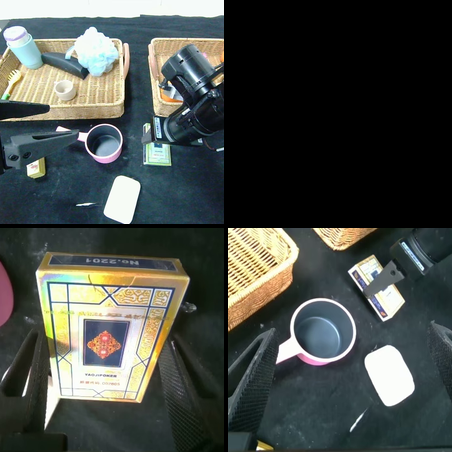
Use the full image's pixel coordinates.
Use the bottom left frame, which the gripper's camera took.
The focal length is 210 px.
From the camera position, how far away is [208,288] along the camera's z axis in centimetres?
13.0

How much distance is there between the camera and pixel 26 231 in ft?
0.440

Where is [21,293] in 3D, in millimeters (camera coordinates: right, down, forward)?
(-73, -37, 161)

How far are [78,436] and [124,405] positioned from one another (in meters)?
0.088

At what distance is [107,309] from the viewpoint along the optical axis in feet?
0.345

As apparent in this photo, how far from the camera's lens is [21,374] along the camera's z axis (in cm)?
9.5

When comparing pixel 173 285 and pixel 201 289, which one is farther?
pixel 201 289

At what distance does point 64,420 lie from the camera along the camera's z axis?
0.781ft

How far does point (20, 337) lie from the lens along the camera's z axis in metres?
0.185

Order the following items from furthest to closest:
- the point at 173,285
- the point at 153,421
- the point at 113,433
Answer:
the point at 113,433 > the point at 153,421 > the point at 173,285

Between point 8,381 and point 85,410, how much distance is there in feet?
0.469

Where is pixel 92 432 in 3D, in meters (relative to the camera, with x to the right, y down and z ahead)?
(-0.023, 0.105, 0.237)

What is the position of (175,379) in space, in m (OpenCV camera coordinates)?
(0.031, 0.020, 0.109)

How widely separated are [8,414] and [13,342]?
0.132 metres

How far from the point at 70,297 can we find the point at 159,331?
50 mm

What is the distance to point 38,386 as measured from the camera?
0.095 m

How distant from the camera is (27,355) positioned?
10.5 centimetres

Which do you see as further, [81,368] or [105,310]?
[81,368]

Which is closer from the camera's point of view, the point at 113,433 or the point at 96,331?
the point at 96,331

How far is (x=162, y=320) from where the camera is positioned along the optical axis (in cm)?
11.0

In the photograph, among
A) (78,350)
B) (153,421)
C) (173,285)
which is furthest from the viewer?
(153,421)

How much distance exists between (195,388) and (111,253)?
0.091m

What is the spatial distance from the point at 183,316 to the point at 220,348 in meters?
0.034
